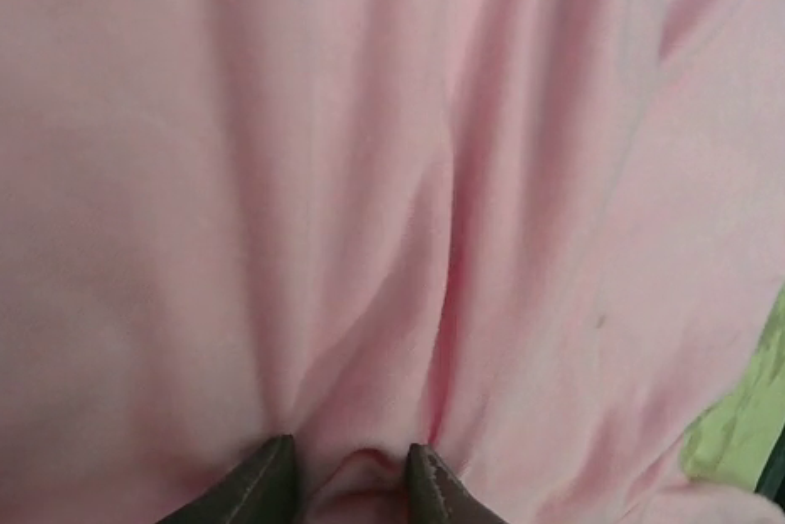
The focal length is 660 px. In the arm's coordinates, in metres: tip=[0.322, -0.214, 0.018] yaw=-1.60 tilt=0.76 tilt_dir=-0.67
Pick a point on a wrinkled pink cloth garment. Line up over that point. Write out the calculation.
Wrinkled pink cloth garment: at (184, 197)
Spot straight below the gripper: (336, 446)
Gap right in the picture ≈ -0.031 m
Gap up in the picture ≈ 0.057 m
Picture right, in the arm's axes = (cos(yaw), sin(yaw)) = (cos(-1.60), sin(-1.60)) = (-0.029, -1.000)
Picture up, in the arm's axes = (-sin(yaw), cos(yaw)) = (1.000, -0.029)
Move = gap right · picture right + gap up · picture up = -0.031 · (-0.029, -1.000) + 0.057 · (1.000, -0.029) = (0.058, 0.029) m
Target = tip + move = (0.322, -0.214) + (0.058, 0.029) = (0.380, -0.185) m
Length of the move = √(0.058² + 0.029²) = 0.065 m
Lined up already (within 0.02 m)? 0.065 ≥ 0.02, so no
